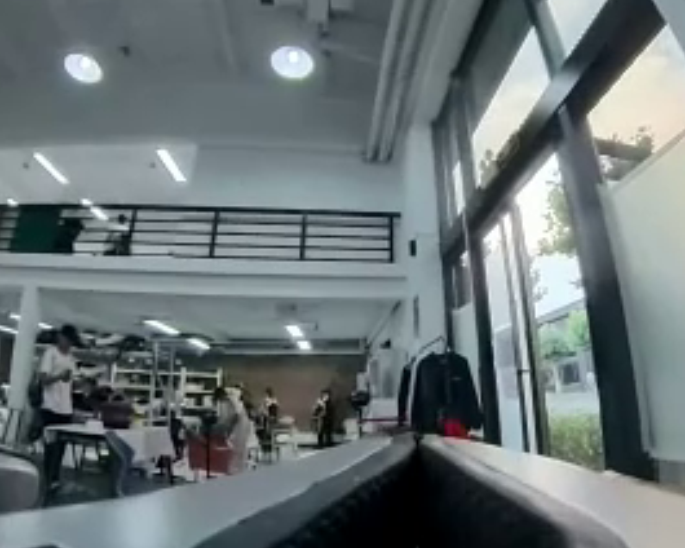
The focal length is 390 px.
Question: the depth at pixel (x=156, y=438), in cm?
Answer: Pixel (x=156, y=438) sits about 346.1 cm away.

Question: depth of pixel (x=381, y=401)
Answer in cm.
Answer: 413.6 cm.

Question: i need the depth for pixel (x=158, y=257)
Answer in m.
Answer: Maybe 5.093 m.

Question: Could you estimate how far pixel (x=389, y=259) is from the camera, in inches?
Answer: About 208.3 in from the camera.

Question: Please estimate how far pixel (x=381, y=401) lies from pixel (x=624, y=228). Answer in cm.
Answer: 323.3 cm or so.

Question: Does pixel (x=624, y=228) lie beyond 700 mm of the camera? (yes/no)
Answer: yes

